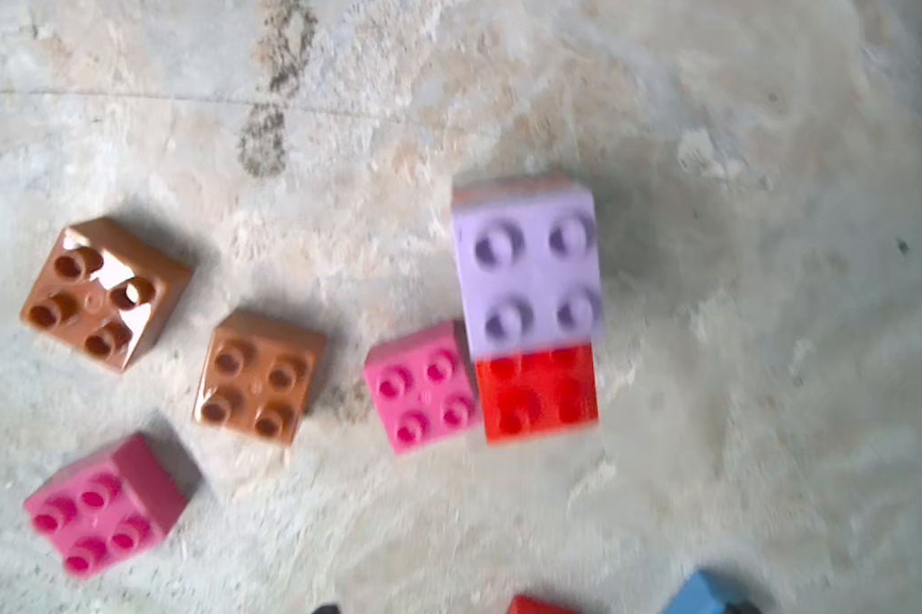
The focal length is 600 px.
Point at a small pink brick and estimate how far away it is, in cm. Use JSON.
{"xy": [108, 505], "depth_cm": 18.9}
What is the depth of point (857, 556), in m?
0.260
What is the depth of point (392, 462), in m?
0.224
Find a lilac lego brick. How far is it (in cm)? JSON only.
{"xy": [520, 221], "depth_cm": 14.5}
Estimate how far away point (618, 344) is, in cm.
22.1
